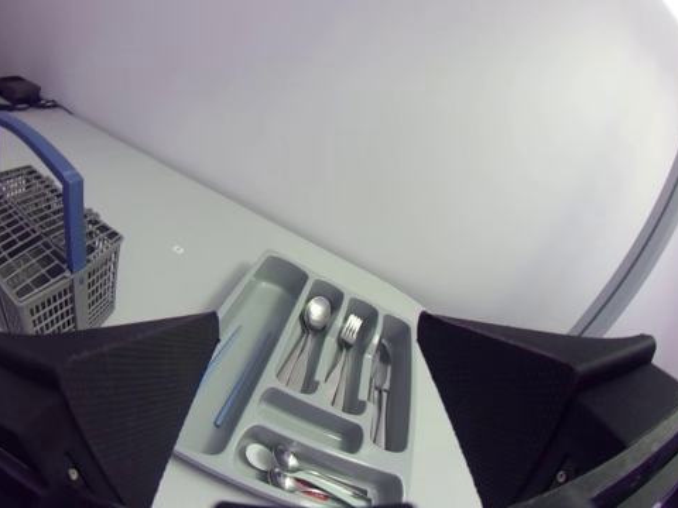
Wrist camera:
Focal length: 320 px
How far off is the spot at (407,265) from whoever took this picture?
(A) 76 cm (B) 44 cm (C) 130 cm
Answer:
(A) 76 cm
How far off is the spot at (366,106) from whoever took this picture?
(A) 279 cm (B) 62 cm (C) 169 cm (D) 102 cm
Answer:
(B) 62 cm
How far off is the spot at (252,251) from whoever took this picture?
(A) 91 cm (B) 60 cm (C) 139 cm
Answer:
(B) 60 cm
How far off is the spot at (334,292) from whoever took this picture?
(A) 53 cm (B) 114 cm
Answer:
(A) 53 cm
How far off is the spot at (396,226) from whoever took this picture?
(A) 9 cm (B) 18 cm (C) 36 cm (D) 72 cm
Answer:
(D) 72 cm
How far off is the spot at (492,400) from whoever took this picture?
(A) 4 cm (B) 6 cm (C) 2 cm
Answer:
(B) 6 cm
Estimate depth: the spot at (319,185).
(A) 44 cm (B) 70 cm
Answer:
(B) 70 cm
